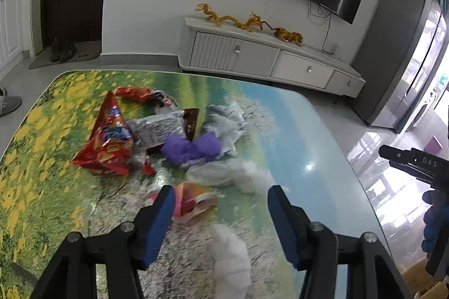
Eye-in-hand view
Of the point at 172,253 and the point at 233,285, the point at 233,285 is higher.
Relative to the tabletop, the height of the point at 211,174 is 21 mm.
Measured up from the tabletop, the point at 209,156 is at 26 mm.
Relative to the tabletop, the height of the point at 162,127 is 31 mm.
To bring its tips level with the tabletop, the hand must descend 74 mm.
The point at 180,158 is 20 mm above the tabletop.
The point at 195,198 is 30 mm above the tabletop.
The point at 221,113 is 37 mm above the tabletop.
